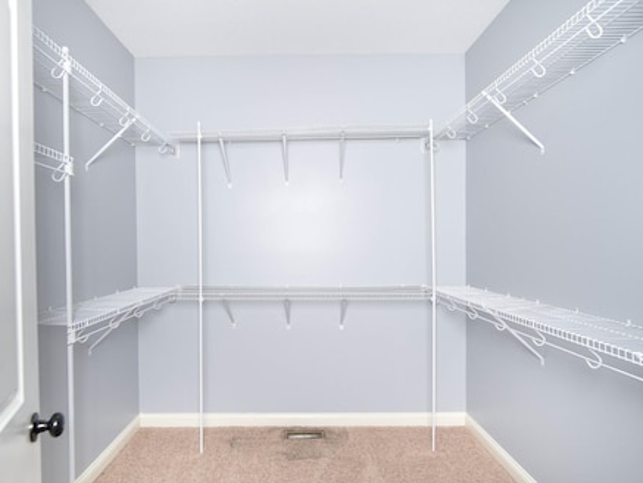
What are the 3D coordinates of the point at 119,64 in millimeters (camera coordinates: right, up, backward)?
(-1234, 1079, -2146)

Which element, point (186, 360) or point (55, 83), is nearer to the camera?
point (55, 83)

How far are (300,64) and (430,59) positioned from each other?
0.84m

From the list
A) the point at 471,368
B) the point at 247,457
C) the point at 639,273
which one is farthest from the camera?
the point at 471,368

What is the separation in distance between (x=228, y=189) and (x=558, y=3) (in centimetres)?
189

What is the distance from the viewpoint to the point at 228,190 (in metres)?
2.35

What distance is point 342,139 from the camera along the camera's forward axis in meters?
2.25

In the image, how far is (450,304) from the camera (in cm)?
226

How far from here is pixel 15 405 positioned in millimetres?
685

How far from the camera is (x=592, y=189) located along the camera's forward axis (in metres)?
1.43

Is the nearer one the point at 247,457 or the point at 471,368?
the point at 247,457

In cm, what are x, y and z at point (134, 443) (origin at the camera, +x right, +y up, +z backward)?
(-114, -123, -214)

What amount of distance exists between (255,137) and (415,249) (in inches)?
49.7

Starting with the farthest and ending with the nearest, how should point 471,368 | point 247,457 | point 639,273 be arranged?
1. point 471,368
2. point 247,457
3. point 639,273

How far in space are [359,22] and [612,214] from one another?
61.4 inches

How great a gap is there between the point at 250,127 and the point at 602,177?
185 cm

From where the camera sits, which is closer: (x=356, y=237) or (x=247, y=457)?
(x=247, y=457)

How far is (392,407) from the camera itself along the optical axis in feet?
7.87

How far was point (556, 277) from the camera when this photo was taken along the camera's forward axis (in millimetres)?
1613

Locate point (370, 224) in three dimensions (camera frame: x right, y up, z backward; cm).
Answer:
(31, 11, -241)

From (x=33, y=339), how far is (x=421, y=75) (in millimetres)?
2465

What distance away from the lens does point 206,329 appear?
2342 mm

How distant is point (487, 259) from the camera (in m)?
2.18
